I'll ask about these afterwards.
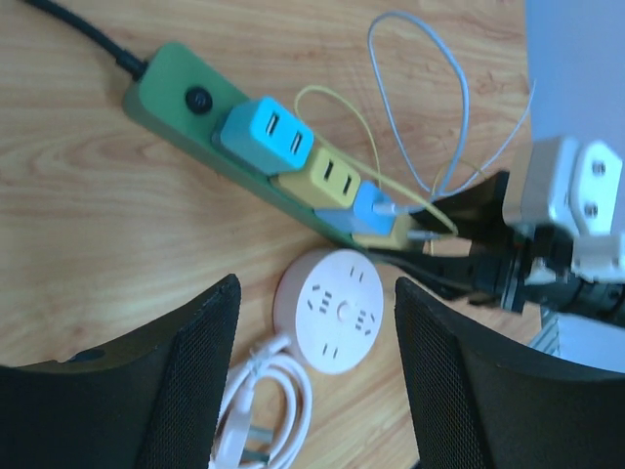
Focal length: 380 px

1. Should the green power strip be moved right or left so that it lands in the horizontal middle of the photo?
Right
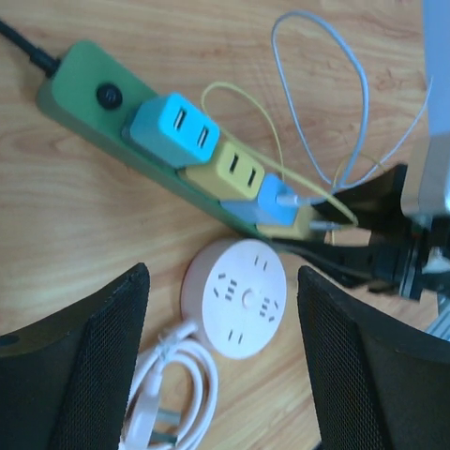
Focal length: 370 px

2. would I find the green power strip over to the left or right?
Left
